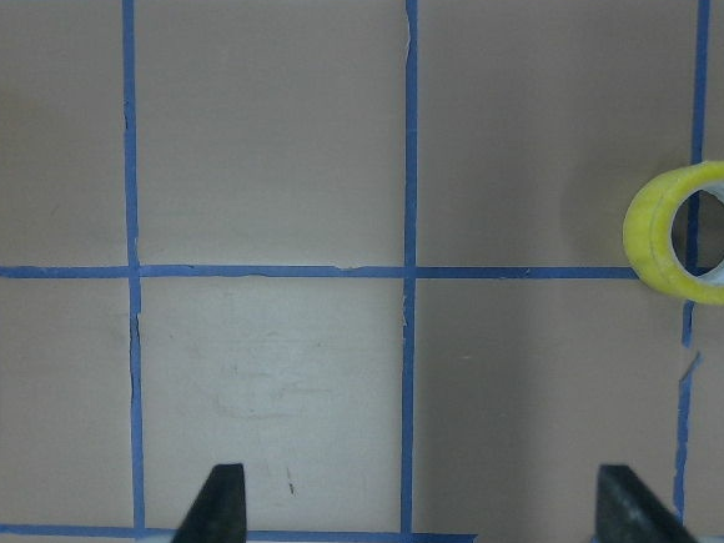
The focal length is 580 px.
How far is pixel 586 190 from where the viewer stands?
1.617 ft

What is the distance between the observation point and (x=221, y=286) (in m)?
0.51

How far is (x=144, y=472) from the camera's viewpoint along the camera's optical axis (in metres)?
0.53

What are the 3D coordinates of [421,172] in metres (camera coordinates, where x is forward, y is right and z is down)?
(0.496, 0.051, -0.085)

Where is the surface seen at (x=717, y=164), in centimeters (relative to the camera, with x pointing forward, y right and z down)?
(44.1, 27.4, -8.3)

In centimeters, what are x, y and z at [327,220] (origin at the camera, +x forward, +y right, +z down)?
(50.2, -3.0, -4.4)

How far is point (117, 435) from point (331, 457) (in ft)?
0.63

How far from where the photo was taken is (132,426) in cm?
52.2

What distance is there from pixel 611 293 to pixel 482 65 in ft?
0.74

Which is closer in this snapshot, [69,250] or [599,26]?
[599,26]

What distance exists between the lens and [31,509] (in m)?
0.53

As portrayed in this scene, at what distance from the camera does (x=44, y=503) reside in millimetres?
531

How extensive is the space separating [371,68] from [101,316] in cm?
32.0

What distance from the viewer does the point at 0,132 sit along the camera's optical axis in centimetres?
50.6

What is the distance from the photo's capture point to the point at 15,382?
0.52m

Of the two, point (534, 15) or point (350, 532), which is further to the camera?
point (350, 532)

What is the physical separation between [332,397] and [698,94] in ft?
1.33

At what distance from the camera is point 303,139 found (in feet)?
1.63

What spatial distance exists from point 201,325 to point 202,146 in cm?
15.5

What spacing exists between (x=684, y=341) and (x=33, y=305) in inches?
22.58

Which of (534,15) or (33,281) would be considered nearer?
(534,15)
